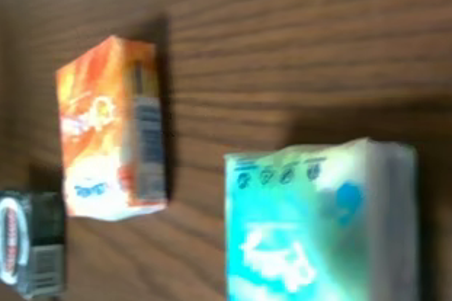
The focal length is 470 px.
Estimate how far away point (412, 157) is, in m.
0.124
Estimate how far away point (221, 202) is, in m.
0.187
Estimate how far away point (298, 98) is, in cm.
15.6
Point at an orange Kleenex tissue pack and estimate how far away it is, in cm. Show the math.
Position in the image: (106, 83)
Edge pixels: (104, 41), (117, 218)
Size in pixels = √((117 - 104)² + (218 - 41)²) = 177 px
Physical size ≈ 7.5 cm
Distance from the camera = focal length · physical size / size in pixels = 470 · 7.5 / 177 = 19.9 cm
